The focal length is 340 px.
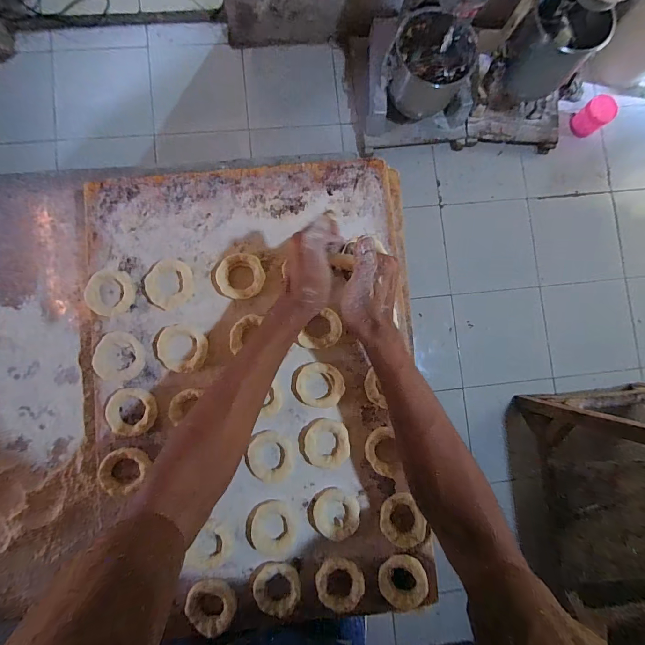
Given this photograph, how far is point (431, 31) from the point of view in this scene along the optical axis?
1253mm

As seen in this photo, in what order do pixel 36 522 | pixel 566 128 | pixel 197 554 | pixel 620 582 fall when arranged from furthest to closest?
pixel 566 128
pixel 620 582
pixel 36 522
pixel 197 554

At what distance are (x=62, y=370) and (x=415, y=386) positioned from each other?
19.69 inches

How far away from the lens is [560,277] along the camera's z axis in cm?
143.2

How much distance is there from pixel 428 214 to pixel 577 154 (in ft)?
2.517

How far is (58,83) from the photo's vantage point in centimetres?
145.2

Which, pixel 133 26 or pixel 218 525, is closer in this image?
pixel 218 525

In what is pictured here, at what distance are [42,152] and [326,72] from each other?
1.223 meters

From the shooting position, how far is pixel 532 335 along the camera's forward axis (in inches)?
56.28

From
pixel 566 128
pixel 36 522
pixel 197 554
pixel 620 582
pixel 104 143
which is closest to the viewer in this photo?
pixel 197 554

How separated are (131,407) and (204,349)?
0.123 m

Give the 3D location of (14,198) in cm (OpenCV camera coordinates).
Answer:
(-46.0, -18.5, 50.8)

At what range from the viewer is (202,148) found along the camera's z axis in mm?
1433

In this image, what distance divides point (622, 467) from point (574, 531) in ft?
1.340

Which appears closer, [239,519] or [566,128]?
[239,519]

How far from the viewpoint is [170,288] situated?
1.493 feet

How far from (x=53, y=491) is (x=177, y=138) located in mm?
1405

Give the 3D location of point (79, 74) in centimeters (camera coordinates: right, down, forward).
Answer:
(-103.5, -105.7, 145.2)

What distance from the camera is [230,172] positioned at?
0.478 m

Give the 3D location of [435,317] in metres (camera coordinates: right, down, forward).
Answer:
(0.471, -0.020, 1.420)

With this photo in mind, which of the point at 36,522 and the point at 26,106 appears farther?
the point at 26,106

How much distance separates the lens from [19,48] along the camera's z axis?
4.594ft

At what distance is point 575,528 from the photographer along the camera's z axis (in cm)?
125.4
